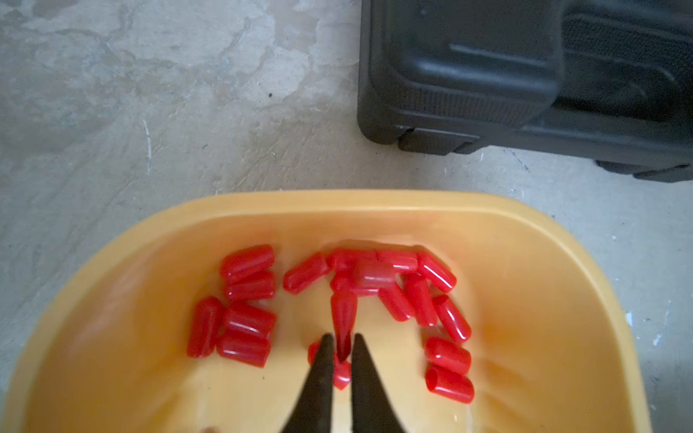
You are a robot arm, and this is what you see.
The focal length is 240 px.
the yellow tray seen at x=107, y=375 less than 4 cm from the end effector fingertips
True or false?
False.
